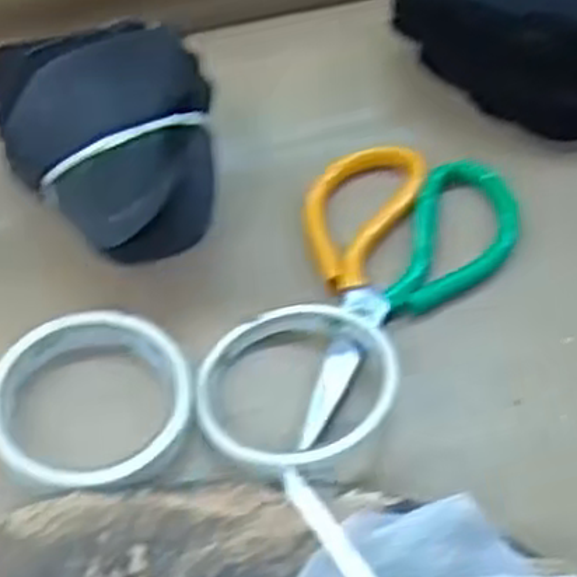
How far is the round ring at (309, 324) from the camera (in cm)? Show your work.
Edge pixels: (194, 388), (398, 388)
Real span ≈ 8.9 cm
Span in the image = 398 − 194 = 204 px
Focal length ≈ 1010 px
Depth = focal length × real span ÷ span in the image = 1010 × 8.9 ÷ 204 = 44.1 cm
